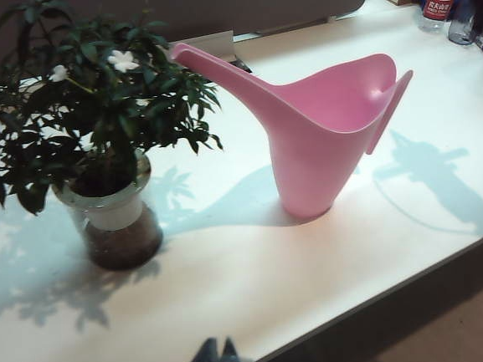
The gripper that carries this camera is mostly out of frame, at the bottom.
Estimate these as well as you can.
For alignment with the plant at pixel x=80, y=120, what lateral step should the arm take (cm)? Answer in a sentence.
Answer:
Centering the tool tip on the plant at pixel x=80, y=120 calls for a sideways translation of 13.4 centimetres left.
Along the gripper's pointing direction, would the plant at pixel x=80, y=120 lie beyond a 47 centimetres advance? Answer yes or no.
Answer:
No
